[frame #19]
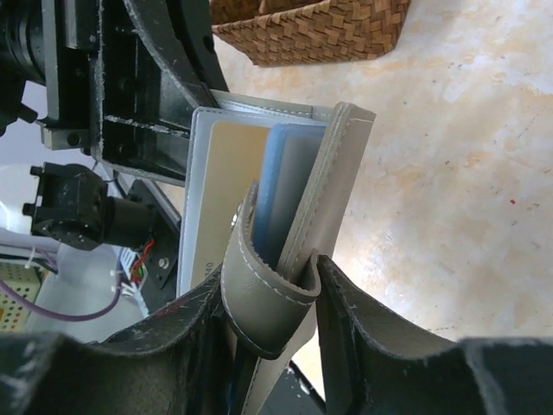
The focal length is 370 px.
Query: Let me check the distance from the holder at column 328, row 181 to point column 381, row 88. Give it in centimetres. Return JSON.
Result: {"answer_cm": 22.8}
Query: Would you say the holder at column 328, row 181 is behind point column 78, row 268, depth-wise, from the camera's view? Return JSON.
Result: {"answer": false}
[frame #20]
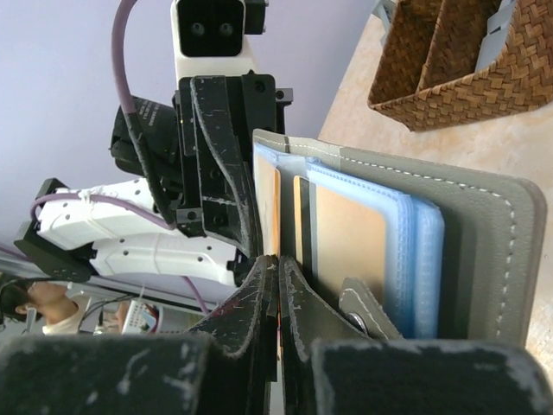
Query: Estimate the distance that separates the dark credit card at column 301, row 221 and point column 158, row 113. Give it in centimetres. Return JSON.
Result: {"answer_cm": 22.6}
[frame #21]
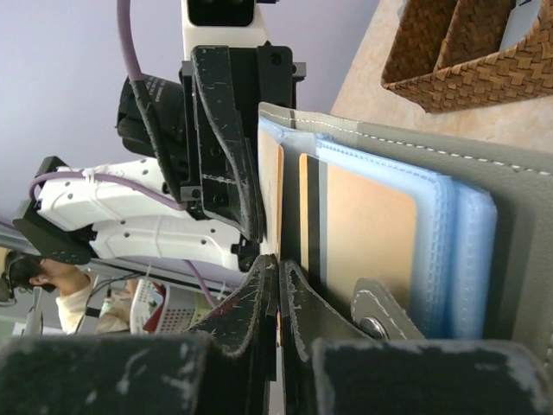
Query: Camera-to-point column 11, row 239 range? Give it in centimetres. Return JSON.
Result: {"answer_cm": 72.6}
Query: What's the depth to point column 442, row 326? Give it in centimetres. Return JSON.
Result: {"answer_cm": 7.4}
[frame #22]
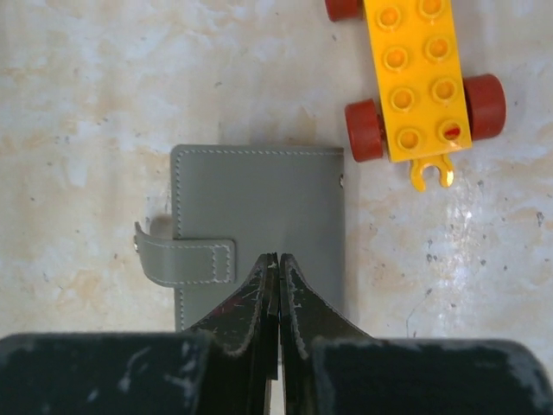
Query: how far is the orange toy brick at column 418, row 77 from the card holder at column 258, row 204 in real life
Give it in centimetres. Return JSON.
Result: {"answer_cm": 8.9}
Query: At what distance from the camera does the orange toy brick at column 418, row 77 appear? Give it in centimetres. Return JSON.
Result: {"answer_cm": 14.5}
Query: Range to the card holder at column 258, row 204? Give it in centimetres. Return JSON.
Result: {"answer_cm": 18.1}
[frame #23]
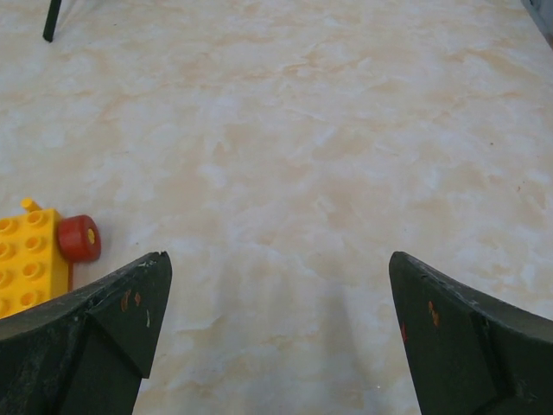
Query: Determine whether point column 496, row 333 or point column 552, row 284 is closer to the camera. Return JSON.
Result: {"answer": "point column 496, row 333"}
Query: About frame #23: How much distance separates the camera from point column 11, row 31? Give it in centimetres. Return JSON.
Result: {"answer_cm": 36.0}
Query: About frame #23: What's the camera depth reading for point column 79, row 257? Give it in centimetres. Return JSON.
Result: {"answer_cm": 21.6}
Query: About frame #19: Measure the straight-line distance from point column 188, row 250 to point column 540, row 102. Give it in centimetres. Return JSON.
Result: {"answer_cm": 22.8}
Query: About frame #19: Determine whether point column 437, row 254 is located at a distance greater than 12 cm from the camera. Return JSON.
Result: {"answer": true}
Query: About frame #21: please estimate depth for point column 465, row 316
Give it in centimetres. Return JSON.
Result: {"answer_cm": 7.0}
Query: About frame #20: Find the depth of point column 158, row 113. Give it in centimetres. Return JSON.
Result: {"answer_cm": 31.1}
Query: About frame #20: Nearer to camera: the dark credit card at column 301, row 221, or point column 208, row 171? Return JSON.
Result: {"answer": "dark credit card at column 301, row 221"}
